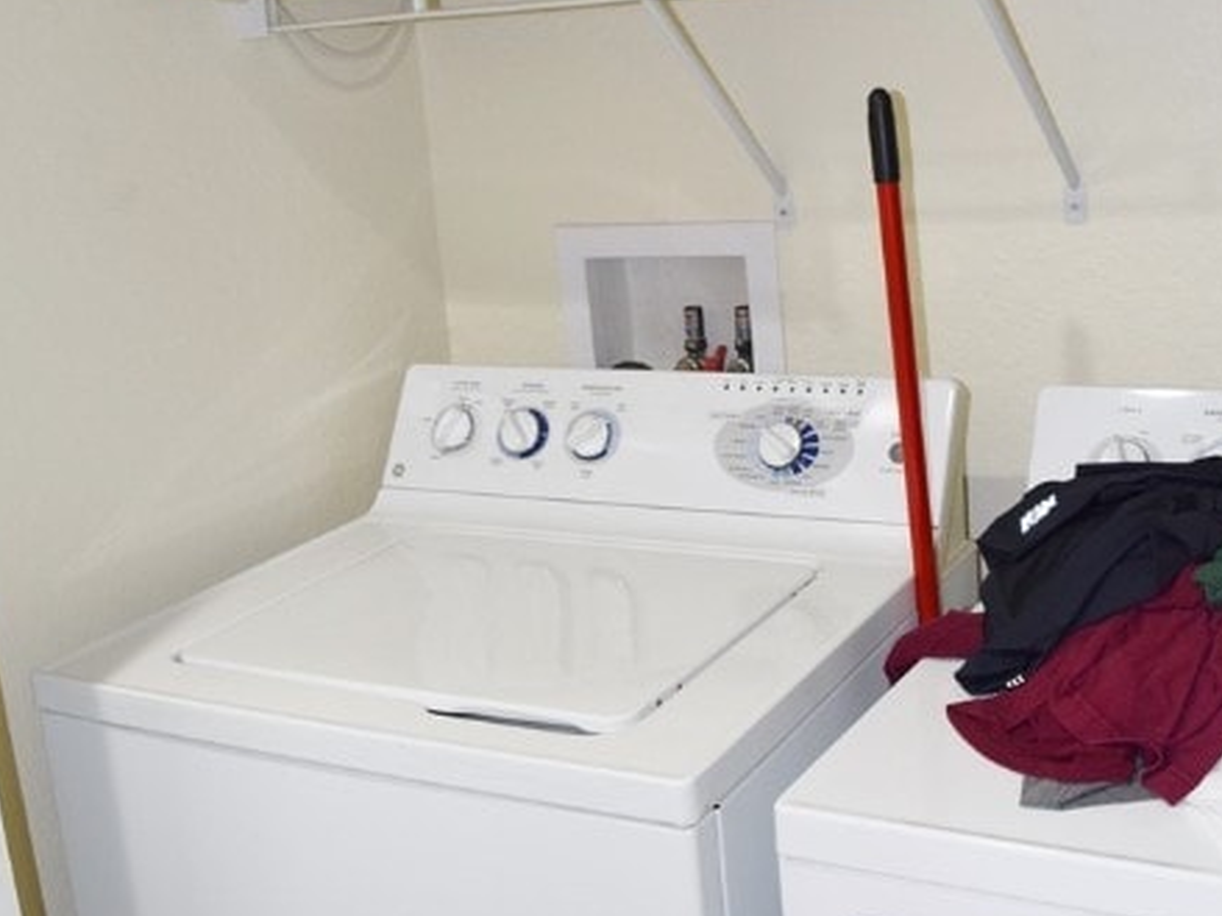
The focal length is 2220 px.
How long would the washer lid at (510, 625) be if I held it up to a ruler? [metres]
0.68m.
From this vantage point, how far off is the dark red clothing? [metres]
2.02m.
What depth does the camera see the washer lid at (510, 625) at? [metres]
2.38m.
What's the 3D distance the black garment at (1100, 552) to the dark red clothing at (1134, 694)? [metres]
0.19m.
